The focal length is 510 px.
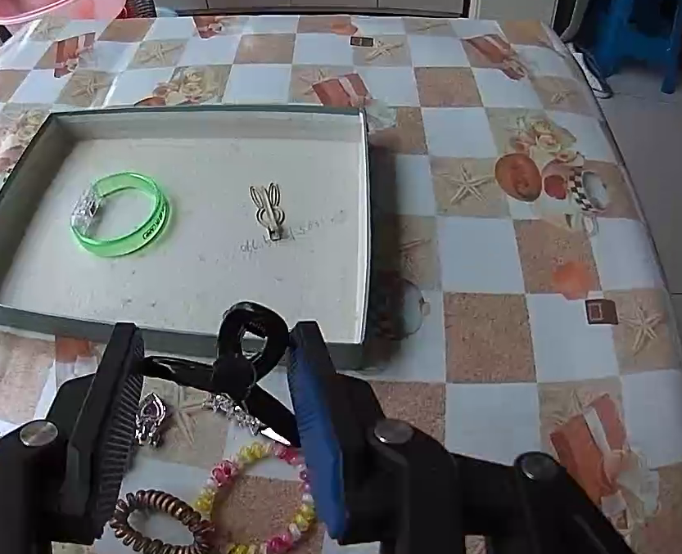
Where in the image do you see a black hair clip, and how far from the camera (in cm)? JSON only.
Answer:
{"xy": [247, 362], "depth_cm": 12.0}

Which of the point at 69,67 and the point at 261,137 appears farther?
the point at 69,67

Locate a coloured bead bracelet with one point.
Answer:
(268, 506)

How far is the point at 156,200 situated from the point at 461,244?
233 mm

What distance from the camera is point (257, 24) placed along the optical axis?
1.785ft

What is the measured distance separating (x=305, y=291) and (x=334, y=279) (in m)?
0.02

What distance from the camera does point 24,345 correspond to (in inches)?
11.97

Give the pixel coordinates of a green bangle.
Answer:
(120,215)

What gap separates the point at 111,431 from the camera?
0.256 feet

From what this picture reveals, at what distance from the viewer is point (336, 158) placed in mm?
413

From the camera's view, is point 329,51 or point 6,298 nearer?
point 6,298

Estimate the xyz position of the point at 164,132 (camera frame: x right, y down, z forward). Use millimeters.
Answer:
(-156, -129, 416)

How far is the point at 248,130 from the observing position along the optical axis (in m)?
0.42

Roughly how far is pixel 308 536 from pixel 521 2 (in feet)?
5.08

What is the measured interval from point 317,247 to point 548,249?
17.8cm

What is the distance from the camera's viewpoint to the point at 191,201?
37.9 centimetres

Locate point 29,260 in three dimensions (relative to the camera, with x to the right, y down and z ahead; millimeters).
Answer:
(-242, -8, 342)

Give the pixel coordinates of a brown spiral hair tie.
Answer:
(161, 526)

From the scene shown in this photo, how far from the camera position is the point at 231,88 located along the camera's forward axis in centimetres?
46.9

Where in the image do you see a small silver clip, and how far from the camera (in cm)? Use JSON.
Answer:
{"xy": [268, 211], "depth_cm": 37.3}

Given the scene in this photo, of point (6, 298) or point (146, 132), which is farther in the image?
point (146, 132)

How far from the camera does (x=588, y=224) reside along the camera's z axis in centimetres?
37.5
